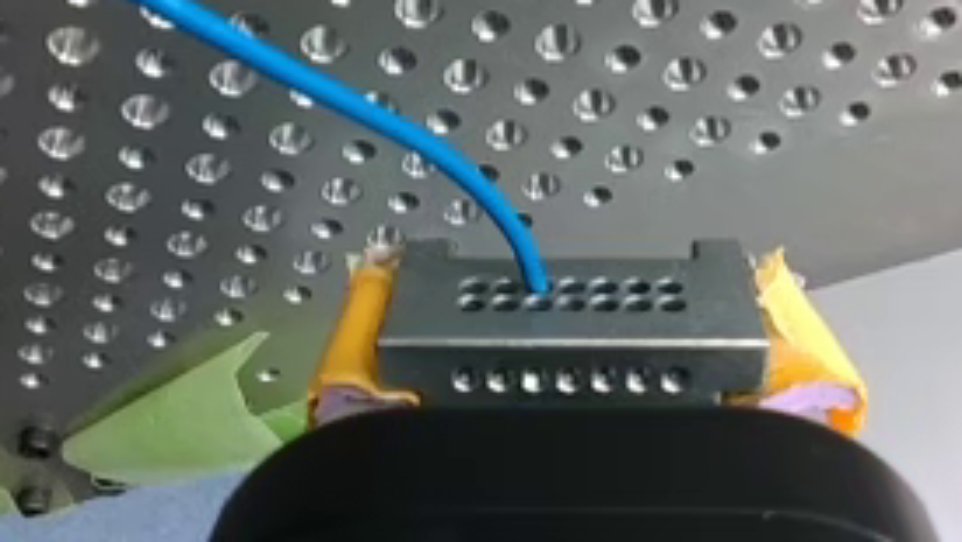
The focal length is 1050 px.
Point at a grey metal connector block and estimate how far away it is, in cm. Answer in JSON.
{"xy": [575, 347], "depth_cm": 10.9}
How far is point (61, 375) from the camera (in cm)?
28.4
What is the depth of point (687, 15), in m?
0.205
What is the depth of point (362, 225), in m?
0.245
